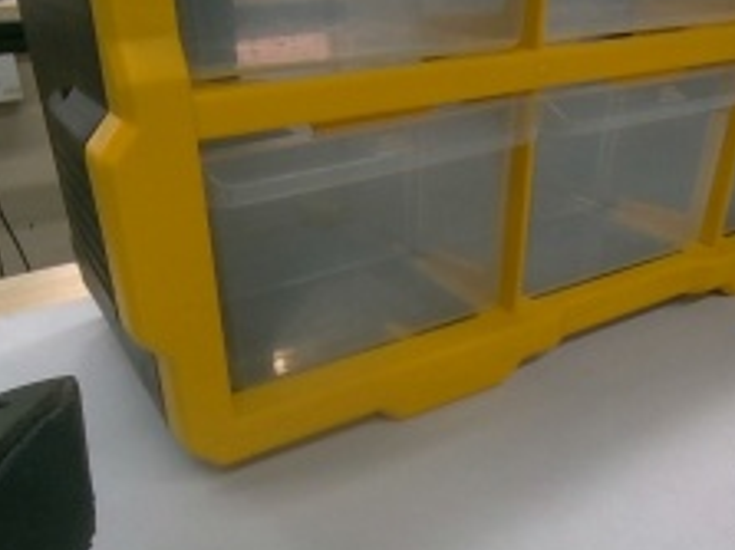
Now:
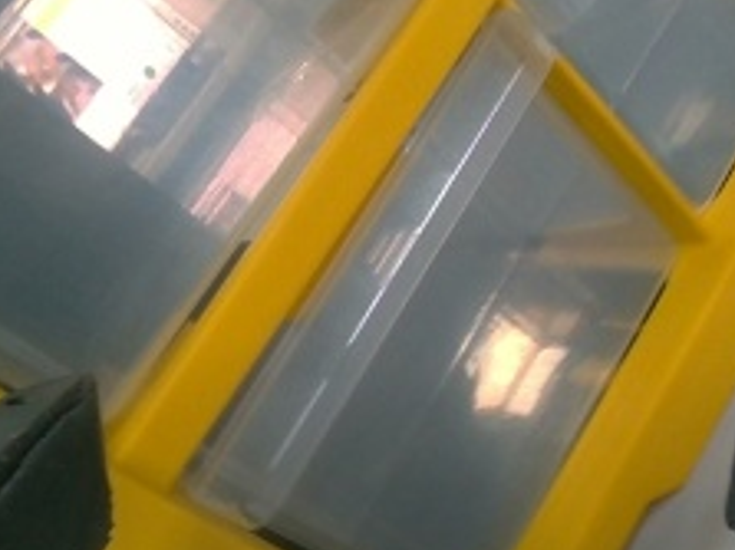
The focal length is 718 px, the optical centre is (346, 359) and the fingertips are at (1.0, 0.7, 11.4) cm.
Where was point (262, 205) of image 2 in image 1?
[360, 61]
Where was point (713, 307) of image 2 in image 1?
[488, 342]
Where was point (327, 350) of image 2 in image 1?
[317, 161]
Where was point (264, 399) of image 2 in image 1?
[264, 151]
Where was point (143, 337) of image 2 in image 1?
[238, 53]
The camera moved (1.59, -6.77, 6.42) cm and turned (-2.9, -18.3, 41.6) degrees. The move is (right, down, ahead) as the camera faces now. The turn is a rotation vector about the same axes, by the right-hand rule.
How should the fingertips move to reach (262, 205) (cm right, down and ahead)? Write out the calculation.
Match in image 1: (360, 61)
Lens distortion: small
With the camera's turn undone = (360, 61) rotated by (2.9, 18.3, -41.6) degrees = (353, 5)
Shift in y = 5 - 205 = -200 px
Pixels from centre = 5 - 359 = -354 px
Depth = (focal length * move down - pixels from centre * move ahead) / shift = (718 * (-6.77) - (-354) * 6.42) / (-200) = (-4860.86 - (-2272.68)) / (-200) = -2588.18 / (-200) = 12.9 cm
Right of the camera = (x - centre x) * depth / focal length = (262 - 346) * 12.9 / 718 = -1.5 cm
Down from the camera = (y - centre y) * depth / focal length = (205 - 359) * 12.9 / 718 = -2.8 cm
From the fingertips = (right, down, depth) - fingertips = (-1.5, -2.8, 12.9) - (1.0, 0.7, 11.4) = (-2.5, -3.5, 1.5) cm
Between the fingers? no
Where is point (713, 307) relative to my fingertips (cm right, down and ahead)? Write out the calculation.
Match in image 1: (488, 342)
Lens distortion: small
With the camera's turn undone = (488, 342) rotated by (2.9, 18.3, -41.6) degrees = (662, 117)
Shift in y = 117 - 307 = -190 px
Pixels from centre = 117 - 359 = -242 px
Depth = (focal length * move down - pixels from centre * move ahead) / shift = (718 * (-6.77) - (-242) * 6.42) / (-190) = (-4860.86 - (-1553.64)) / (-190) = -3307.22 / (-190) = 17.4 cm
Right of the camera = (x - centre x) * depth / focal length = (713 - 346) * 17.4 / 718 = 8.9 cm
Down from the camera = (y - centre y) * depth / focal length = (307 - 359) * 17.4 / 718 = -1.3 cm
From the fingertips = (right, down, depth) - fingertips = (8.9, -1.3, 17.4) - (1.0, 0.7, 11.4) = (7.9, -2.0, 6.0) cm
Between the fingers? no
